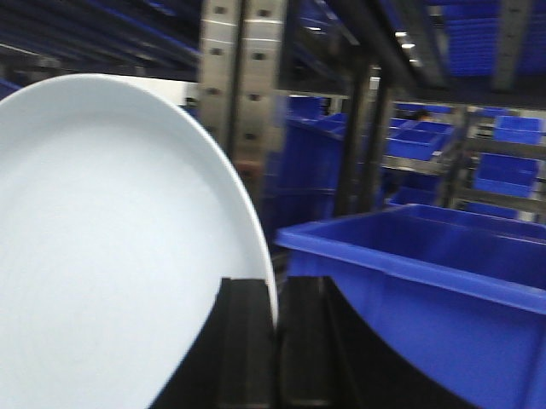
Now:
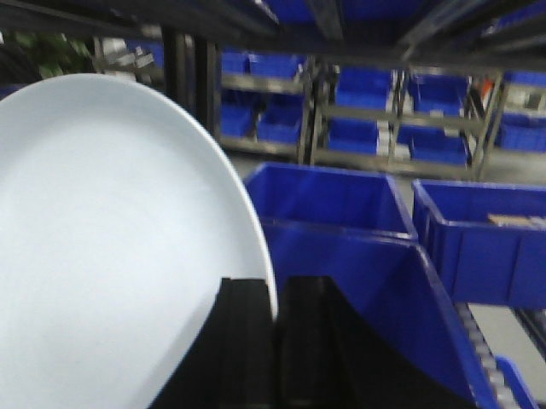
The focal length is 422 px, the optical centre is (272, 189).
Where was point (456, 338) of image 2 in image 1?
out of view
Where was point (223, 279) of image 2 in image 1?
on the gripper
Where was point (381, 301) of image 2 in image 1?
out of view
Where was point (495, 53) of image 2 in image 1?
out of view
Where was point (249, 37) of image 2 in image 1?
[419, 91]
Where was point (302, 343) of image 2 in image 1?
on the gripper
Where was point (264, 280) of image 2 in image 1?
on the gripper
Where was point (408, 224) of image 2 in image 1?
out of view
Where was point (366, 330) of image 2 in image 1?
on the gripper
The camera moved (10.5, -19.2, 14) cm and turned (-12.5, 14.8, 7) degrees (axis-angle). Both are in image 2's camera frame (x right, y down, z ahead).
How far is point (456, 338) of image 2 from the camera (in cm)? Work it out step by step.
In image 1: out of view, so can't triangulate
Depth ≈ 41.7 cm
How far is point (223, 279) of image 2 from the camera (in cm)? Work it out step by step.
In image 1: it moves with the camera, so can't triangulate
Depth ≈ 11.6 cm
